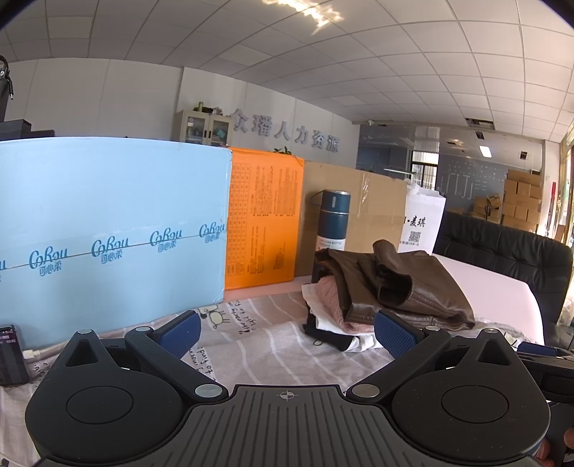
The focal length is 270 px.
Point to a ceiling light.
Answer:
(303,7)

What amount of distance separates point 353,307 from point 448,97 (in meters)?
4.370

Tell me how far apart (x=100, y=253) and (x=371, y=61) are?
11.868ft

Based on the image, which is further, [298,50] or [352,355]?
[298,50]

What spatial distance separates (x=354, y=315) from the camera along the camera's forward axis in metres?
0.339

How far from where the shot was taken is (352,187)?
672 millimetres

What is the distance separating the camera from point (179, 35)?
2.221 meters

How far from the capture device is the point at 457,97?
9.761ft

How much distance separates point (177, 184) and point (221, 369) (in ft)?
0.828

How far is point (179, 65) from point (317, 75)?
2.116m

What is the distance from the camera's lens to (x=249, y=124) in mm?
4226

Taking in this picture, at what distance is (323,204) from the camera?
0.573m

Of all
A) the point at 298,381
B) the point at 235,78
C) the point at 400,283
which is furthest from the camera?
the point at 235,78

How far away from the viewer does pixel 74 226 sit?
238mm

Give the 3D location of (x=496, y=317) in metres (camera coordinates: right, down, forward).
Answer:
(0.490, 0.166, 0.474)

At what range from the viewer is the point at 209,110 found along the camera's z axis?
3470mm

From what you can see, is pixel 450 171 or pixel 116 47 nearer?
pixel 116 47

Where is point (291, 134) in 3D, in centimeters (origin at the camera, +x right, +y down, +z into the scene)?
(5.5, -216.7, 486.5)
